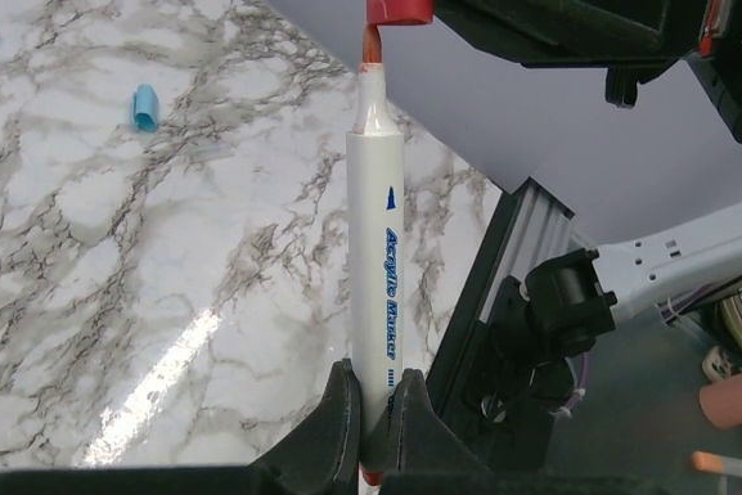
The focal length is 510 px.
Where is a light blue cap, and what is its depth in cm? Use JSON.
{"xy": [145, 106], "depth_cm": 45.8}
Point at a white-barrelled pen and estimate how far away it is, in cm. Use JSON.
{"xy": [376, 257], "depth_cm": 11.2}
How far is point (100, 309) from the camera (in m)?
0.379
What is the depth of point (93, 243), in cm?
39.9
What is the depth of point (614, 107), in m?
0.650
